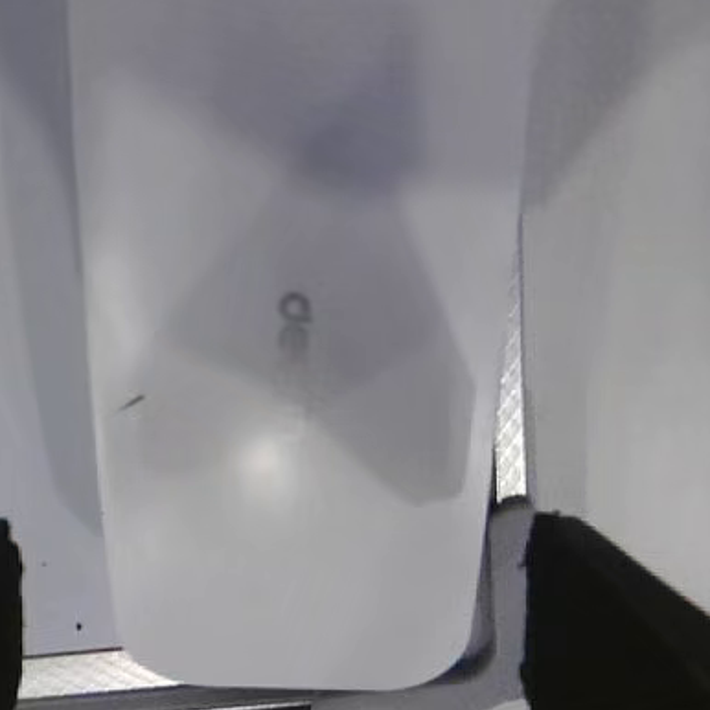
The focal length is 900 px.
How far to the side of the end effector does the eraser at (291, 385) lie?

right by 4 millimeters

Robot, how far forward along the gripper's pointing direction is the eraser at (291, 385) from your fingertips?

approximately 22 millimeters

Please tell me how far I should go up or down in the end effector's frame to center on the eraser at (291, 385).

up by 18 millimeters

